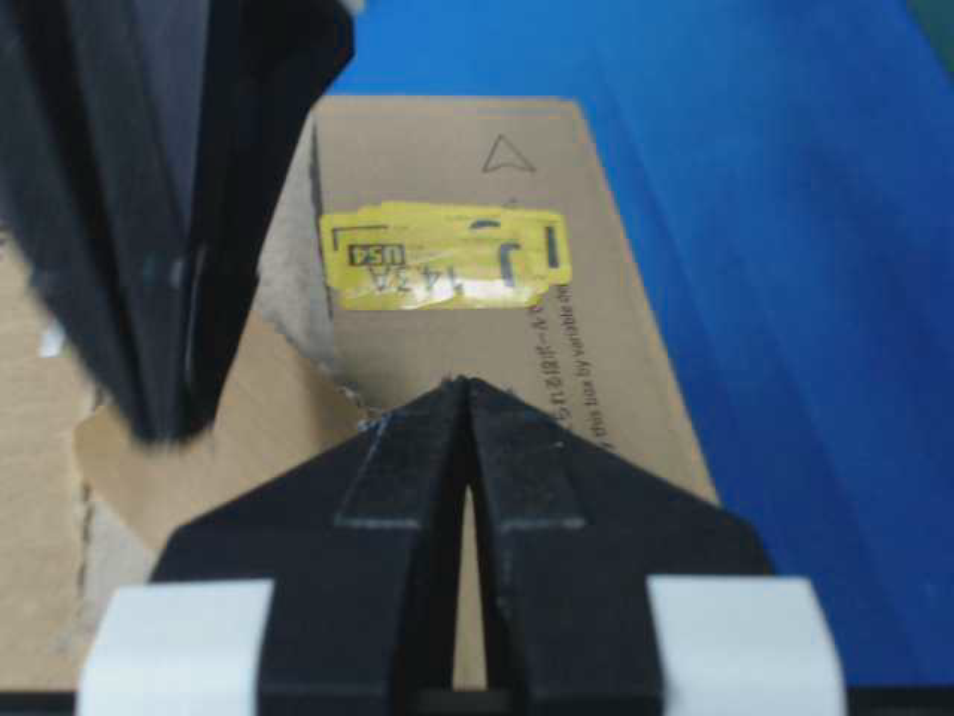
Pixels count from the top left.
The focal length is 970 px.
Length of the yellow sticker near column 444, row 257 (longest side)?
0.061 m
What's the depth of the yellow sticker near column 444, row 257 in this frame?
0.240 m
